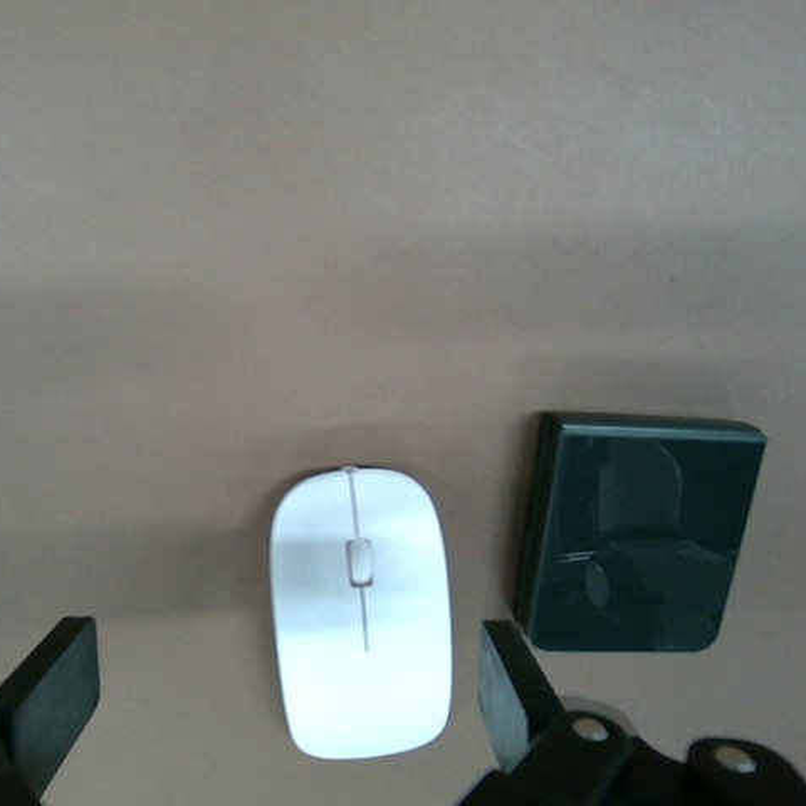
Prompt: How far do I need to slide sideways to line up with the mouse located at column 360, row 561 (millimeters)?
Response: 20 mm right

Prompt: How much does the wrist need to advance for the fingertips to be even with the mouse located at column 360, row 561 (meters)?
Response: 0.04 m

